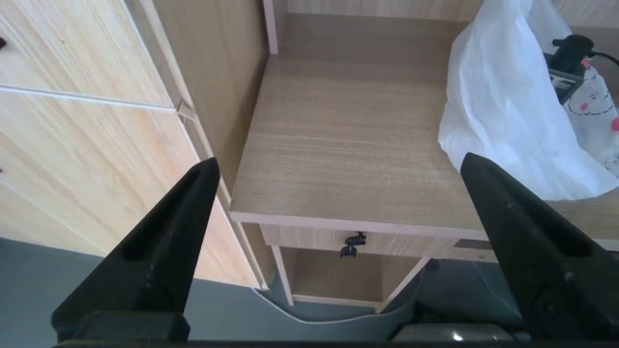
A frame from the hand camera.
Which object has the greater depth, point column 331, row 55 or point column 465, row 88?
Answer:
I think point column 331, row 55.
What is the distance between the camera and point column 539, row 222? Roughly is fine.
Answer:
9 cm or so.
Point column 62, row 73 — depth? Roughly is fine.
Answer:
Its depth is about 31 cm.
